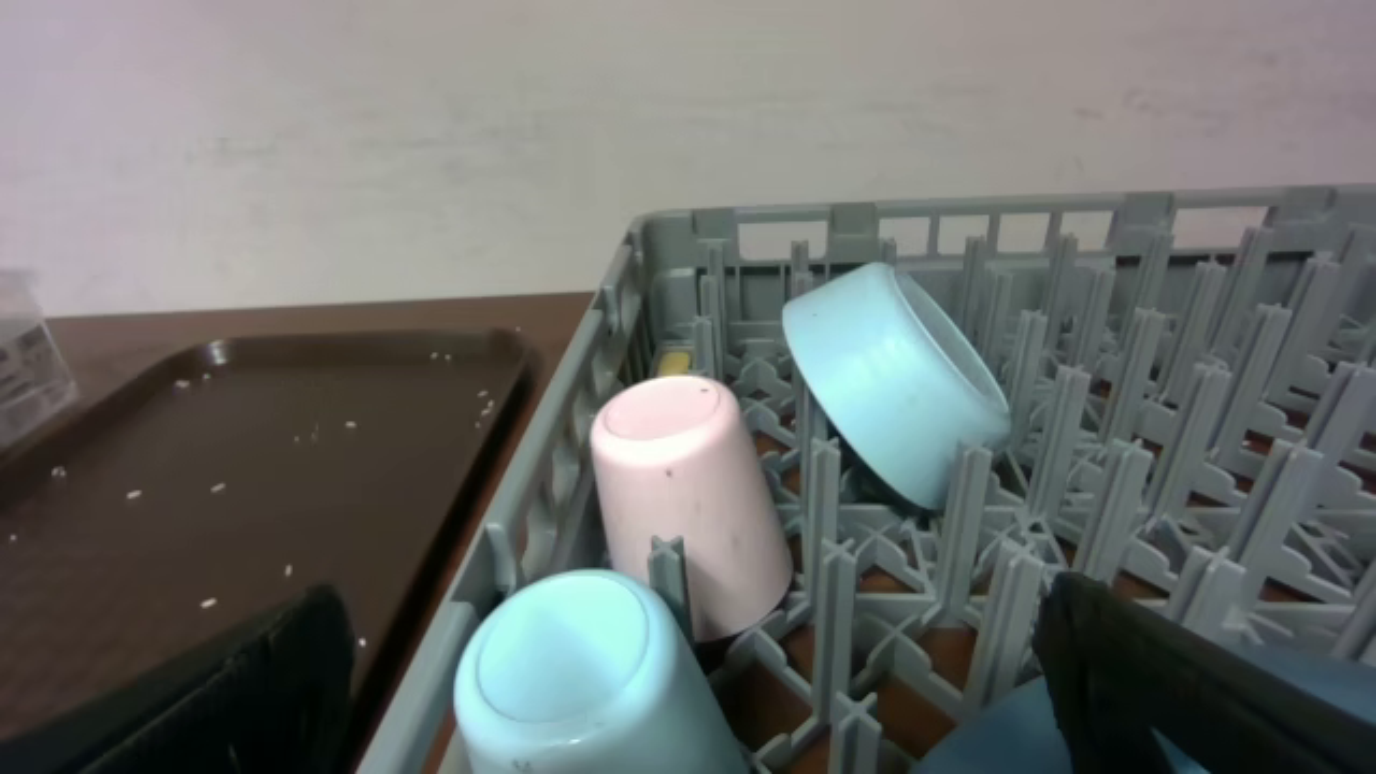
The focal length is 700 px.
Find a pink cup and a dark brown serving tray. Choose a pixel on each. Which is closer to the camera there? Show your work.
Pink cup: at (676, 463), depth ≈ 23.9 cm
Dark brown serving tray: at (336, 426), depth ≈ 45.8 cm
Depths: 23.9 < 45.8
Closer to the camera: pink cup
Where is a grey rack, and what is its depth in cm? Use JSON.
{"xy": [1187, 471], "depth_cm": 30.6}
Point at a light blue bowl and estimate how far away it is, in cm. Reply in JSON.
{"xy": [899, 379], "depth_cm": 27.4}
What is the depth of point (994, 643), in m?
0.217
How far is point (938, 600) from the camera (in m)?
0.283
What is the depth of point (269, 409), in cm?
48.3
